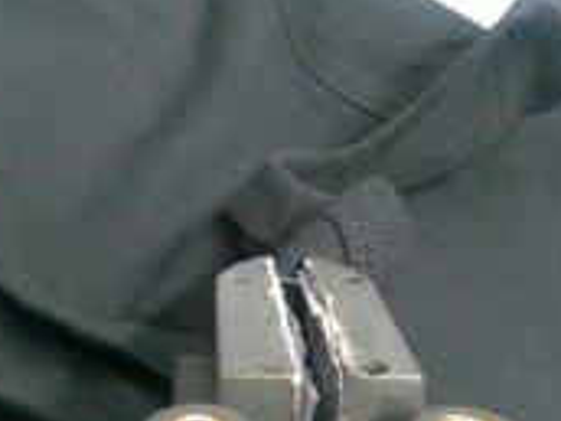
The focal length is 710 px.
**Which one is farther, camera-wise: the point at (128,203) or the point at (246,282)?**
the point at (128,203)

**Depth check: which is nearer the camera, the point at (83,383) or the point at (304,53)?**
the point at (83,383)

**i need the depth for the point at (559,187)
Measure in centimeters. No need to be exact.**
28 centimeters

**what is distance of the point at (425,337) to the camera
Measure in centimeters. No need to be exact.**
21 centimeters

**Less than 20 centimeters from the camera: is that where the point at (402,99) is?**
no

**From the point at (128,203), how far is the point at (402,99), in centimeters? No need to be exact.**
13 centimeters

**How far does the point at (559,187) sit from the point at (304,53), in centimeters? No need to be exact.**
11 centimeters

